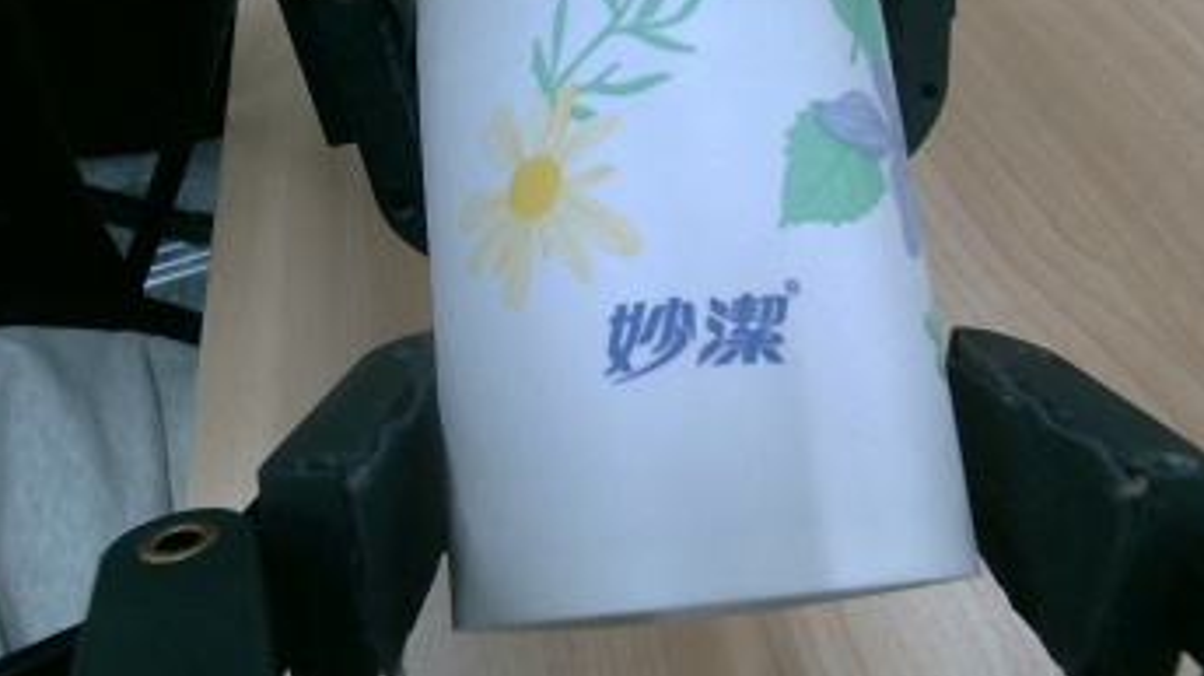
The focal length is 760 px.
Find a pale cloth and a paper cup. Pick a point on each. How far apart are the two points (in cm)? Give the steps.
Pale cloth: pixel (43, 411), depth ≈ 22.2 cm
Paper cup: pixel (694, 397), depth ≈ 6.9 cm
Difference in the image plane ≈ 18.1 cm
Depth difference = 22.2 − 6.9 = 15.3 cm
Distance = √(difference in the image plane² + depth difference²) = √(18.1² + 15.3²) = 23.7 cm
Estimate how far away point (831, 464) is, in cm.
6.9
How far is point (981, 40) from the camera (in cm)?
26.4
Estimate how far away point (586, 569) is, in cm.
6.8
